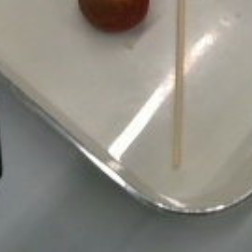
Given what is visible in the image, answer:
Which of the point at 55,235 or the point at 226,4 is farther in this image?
the point at 226,4

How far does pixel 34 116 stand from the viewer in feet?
0.507

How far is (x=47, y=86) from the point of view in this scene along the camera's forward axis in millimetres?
157

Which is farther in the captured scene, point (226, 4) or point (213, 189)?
point (226, 4)

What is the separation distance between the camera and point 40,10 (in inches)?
6.71

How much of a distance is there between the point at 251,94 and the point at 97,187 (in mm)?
69

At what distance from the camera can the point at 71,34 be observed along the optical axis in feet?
0.545

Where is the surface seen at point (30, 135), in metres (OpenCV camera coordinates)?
(-0.036, 0.003, 0.152)

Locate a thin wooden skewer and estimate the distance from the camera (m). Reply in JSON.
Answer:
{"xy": [180, 34], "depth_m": 0.167}

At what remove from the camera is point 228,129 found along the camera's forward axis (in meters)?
0.153

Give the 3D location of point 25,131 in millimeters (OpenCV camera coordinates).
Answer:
(-38, 2, 152)

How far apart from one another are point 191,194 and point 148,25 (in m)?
0.072

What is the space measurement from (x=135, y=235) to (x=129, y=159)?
0.086 ft

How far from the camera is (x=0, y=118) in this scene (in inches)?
6.06

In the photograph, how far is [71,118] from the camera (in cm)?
15.2

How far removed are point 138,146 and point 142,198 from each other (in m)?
0.027

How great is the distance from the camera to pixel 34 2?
0.563 ft
